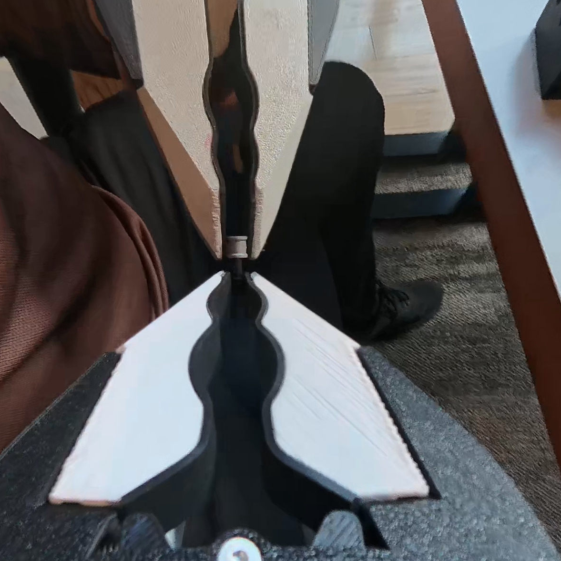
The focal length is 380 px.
From the viewpoint of this photo, the point at column 391, row 345 is 85.8 cm away.
Between the point at column 249, row 131 and the point at column 186, row 381, the one that lies farther from the camera is the point at column 249, row 131.
The camera sees the point at column 454, row 273 at a depth of 93.6 cm.
Depth comparison of the point at column 523, row 65 and the point at column 535, row 382: the farther is the point at column 523, row 65.
